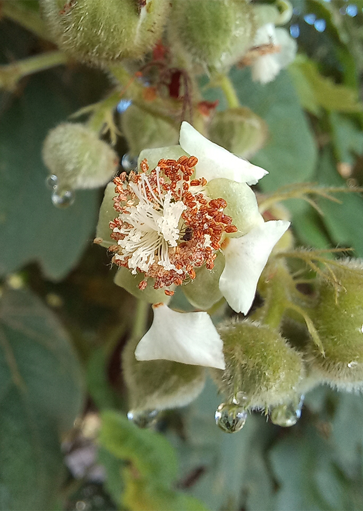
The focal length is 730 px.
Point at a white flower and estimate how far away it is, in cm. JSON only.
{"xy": [191, 238], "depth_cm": 10.3}
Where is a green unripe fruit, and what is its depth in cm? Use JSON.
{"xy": [258, 365], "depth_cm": 10.2}
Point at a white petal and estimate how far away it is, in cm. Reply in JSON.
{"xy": [248, 263], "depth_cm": 9.9}
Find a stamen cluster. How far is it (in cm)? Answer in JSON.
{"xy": [166, 223], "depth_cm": 10.4}
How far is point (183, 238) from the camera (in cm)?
10.5
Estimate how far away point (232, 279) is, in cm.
9.9
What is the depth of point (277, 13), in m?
0.13
